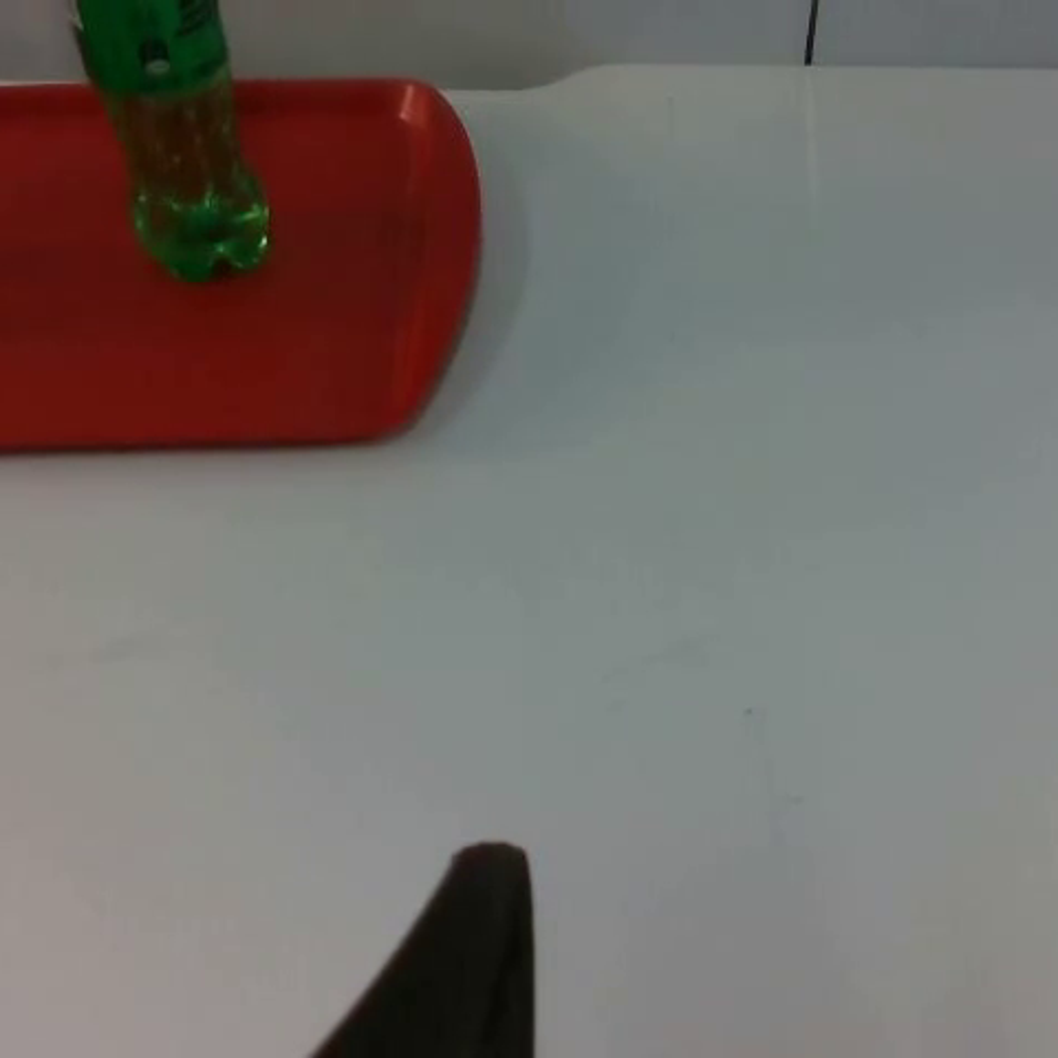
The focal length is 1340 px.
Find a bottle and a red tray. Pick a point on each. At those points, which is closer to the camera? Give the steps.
Bottle: pixel (155, 54), depth: about 52.6 cm
Red tray: pixel (56, 340), depth: about 58.7 cm
Depths: 52.6 < 58.7
Closer: bottle
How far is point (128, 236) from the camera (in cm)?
63.5
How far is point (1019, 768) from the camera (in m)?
0.450
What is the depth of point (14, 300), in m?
0.604
